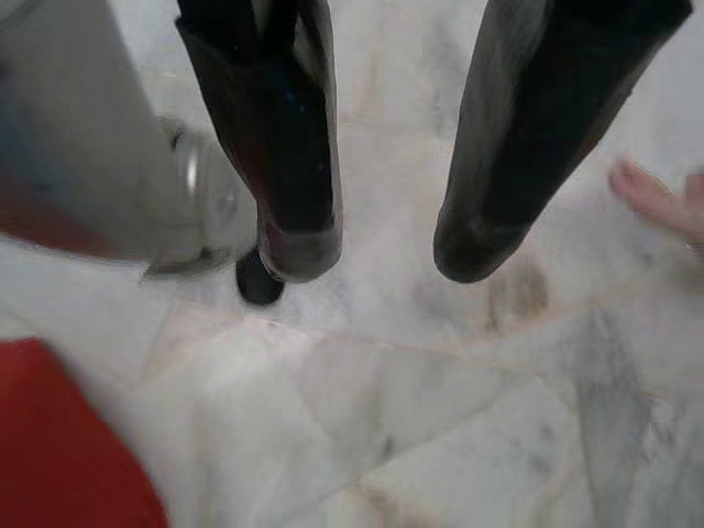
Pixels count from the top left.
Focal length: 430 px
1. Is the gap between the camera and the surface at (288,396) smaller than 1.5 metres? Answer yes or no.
Yes.
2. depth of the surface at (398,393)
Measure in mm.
About 611 millimetres.
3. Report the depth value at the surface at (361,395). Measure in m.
It's 0.61 metres away.
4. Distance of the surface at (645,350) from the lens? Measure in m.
Close to 0.63 metres.
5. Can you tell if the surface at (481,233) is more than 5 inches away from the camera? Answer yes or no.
No.
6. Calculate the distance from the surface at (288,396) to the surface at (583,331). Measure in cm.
The distance is about 43 centimetres.
